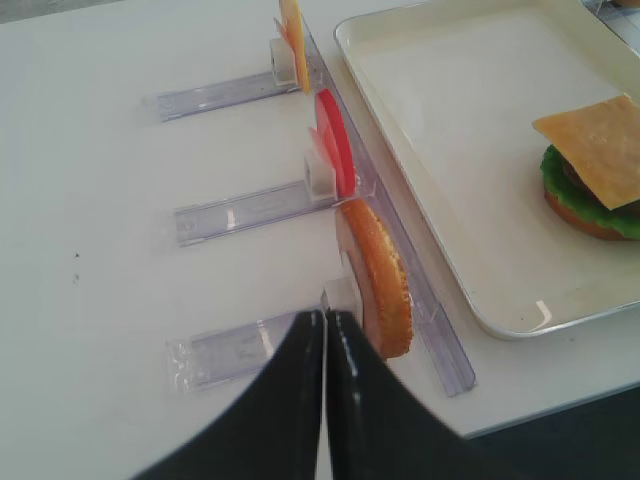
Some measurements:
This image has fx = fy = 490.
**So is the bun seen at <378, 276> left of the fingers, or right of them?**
right

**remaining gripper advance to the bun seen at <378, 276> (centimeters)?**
approx. 13.1 centimeters

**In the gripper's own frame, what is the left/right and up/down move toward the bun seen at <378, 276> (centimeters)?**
right 3.1 centimeters; down 5.6 centimeters

